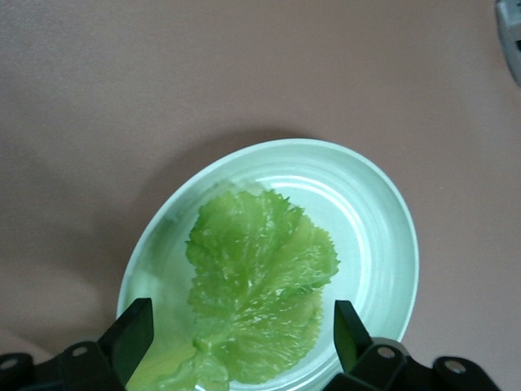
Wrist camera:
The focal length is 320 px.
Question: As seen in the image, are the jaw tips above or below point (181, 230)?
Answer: Below

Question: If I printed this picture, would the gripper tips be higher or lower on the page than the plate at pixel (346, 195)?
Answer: Lower

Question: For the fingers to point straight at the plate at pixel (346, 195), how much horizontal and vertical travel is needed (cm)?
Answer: Right by 6.4 cm and up by 6.1 cm

